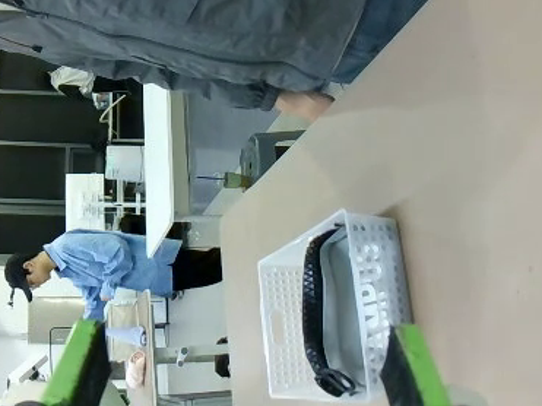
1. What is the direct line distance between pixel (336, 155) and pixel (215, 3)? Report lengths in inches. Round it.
11 in
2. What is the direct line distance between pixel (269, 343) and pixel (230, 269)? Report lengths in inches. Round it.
16 in
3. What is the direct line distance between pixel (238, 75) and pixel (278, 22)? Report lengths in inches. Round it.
5 in
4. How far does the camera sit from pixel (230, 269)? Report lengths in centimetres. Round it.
116 cm
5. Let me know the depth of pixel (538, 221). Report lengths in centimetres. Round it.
40 cm
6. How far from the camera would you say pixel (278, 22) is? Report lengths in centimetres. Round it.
62 cm
